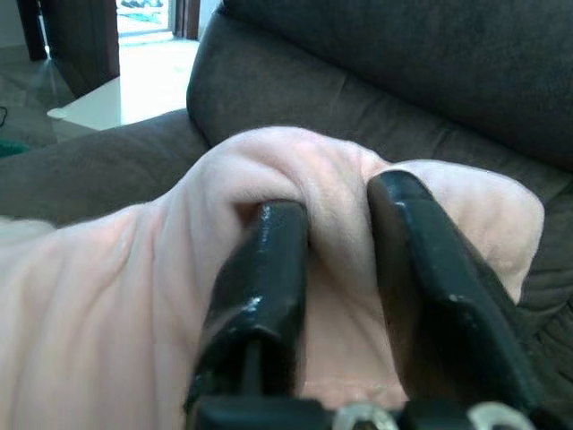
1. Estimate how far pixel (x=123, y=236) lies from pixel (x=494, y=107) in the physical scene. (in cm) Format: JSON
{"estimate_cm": 44.2}
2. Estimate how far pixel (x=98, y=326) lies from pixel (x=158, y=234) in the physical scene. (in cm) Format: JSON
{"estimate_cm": 3.2}
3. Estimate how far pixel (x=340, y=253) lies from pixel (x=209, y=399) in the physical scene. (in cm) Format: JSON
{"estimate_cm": 4.2}
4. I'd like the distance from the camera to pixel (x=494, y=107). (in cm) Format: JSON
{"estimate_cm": 42.1}
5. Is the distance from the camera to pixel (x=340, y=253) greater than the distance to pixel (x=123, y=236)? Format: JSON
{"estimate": false}
